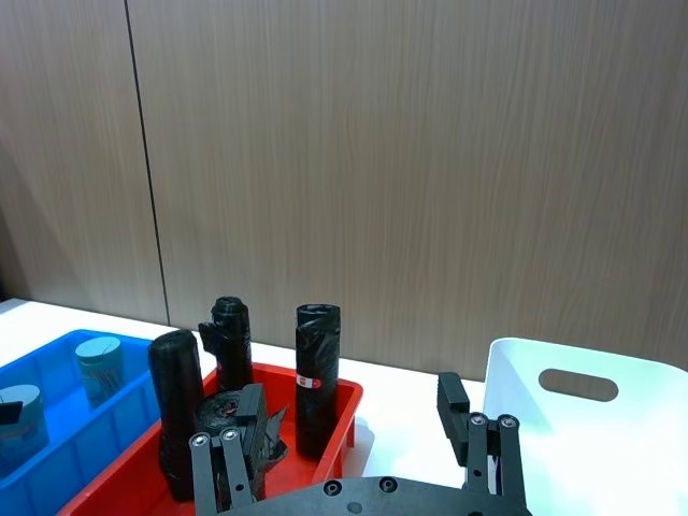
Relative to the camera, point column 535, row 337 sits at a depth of 55.5 centimeters.
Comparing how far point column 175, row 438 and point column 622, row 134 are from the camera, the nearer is point column 175, row 438.
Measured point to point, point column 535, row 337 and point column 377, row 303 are 21.5 centimeters apart.
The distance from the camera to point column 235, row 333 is 44.8 centimeters.
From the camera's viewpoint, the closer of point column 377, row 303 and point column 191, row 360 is point column 191, row 360.
